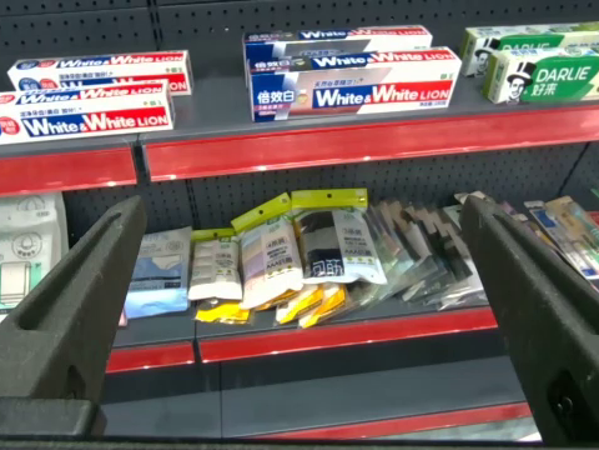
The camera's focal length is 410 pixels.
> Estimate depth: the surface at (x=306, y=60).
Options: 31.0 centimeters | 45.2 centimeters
45.2 centimeters
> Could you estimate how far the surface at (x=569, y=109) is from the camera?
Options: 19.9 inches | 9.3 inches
19.9 inches
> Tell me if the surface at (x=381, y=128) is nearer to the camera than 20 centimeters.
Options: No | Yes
No
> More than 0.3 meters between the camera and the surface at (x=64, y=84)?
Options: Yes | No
Yes
